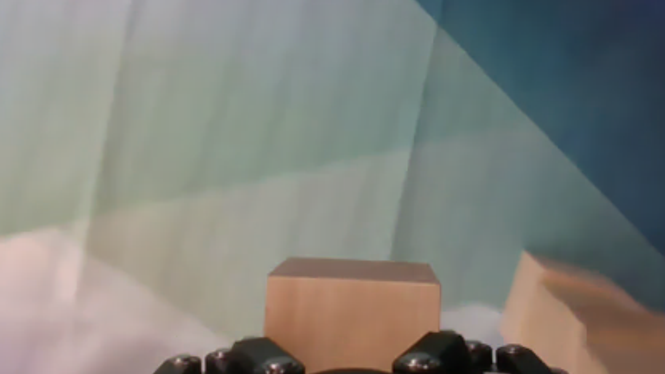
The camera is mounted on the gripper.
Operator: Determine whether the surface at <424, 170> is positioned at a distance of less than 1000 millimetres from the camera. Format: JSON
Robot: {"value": true}
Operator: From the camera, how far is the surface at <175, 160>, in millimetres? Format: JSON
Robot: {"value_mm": 524}
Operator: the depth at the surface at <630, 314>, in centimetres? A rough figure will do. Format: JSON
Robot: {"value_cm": 39}
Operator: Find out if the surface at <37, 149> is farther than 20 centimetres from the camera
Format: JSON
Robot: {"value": true}
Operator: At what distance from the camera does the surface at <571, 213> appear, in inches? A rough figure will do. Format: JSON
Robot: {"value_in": 20}
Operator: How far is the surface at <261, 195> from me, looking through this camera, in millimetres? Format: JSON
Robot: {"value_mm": 522}
